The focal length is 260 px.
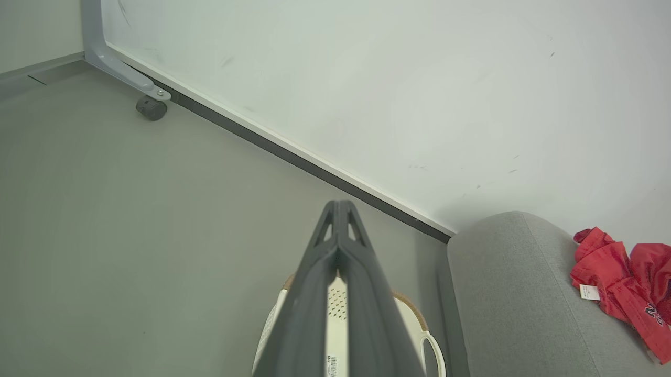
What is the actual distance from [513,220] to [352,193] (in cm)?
44.4

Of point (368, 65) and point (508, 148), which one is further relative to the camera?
point (508, 148)

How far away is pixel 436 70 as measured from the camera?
0.565m

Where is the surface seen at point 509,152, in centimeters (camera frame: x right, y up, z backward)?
(46.4, 12.5, -66.9)

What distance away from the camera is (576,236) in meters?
0.560

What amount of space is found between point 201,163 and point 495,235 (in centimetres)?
75.6

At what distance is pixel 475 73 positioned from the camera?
558mm

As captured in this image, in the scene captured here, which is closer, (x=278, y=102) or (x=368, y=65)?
(x=368, y=65)

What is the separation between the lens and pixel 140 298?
40.9 cm

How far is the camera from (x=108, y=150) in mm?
521

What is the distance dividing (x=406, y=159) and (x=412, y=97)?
177 millimetres

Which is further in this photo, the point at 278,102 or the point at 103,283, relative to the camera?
the point at 278,102

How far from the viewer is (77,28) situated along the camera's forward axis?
0.495 m

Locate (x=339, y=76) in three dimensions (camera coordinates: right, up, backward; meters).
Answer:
(0.005, 0.294, -0.599)

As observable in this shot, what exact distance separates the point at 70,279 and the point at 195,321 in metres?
0.204

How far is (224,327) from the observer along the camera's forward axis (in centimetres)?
44.8

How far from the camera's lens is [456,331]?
59.7 cm
